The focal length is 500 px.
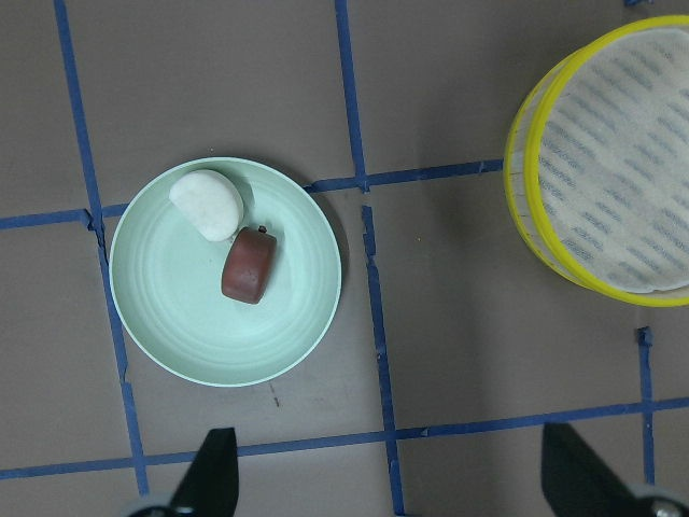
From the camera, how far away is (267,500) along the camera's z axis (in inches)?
19.28

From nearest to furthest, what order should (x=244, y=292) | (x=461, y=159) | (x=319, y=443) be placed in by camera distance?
(x=244, y=292) < (x=461, y=159) < (x=319, y=443)

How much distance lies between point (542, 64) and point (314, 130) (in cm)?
20.3

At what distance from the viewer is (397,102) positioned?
0.44 metres

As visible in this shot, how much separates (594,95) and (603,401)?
0.918 ft

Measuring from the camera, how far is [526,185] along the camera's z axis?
38.6 centimetres

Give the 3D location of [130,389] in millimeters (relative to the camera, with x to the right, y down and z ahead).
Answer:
(-211, 124, 476)

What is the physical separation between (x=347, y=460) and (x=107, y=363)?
0.24 m

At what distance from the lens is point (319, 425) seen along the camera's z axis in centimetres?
47.9

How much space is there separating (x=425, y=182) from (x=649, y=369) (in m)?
0.28

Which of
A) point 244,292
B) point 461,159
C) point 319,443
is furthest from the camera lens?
point 319,443

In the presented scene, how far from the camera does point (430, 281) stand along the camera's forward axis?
0.46m

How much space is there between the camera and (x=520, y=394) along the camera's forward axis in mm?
475

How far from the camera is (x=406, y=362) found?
0.47 meters

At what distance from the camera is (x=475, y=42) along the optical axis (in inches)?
16.85

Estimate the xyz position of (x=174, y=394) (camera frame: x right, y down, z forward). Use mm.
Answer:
(-169, 129, 475)

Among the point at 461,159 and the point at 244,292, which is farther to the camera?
the point at 461,159

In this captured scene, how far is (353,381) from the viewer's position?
473 millimetres

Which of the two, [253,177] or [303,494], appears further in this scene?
[303,494]

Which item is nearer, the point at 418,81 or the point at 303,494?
the point at 418,81

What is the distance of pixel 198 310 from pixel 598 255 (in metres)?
0.34

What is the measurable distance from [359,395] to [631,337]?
0.849ft

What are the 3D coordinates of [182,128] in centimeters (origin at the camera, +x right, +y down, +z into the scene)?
(-15.0, -11.4, 44.2)
